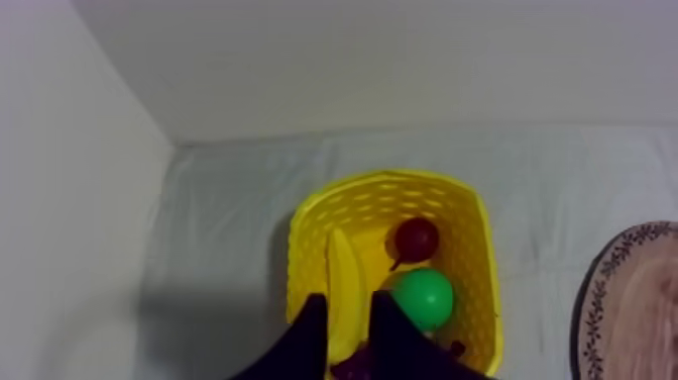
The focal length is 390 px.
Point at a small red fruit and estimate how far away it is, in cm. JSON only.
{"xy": [416, 238], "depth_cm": 41.5}
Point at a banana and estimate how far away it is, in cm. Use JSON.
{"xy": [347, 288], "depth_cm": 42.5}
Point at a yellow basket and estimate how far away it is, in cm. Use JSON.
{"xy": [474, 253], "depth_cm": 37.2}
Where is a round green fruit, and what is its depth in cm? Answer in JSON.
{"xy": [425, 296], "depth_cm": 36.9}
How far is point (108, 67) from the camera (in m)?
0.41
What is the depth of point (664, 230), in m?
0.40
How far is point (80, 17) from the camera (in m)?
0.35
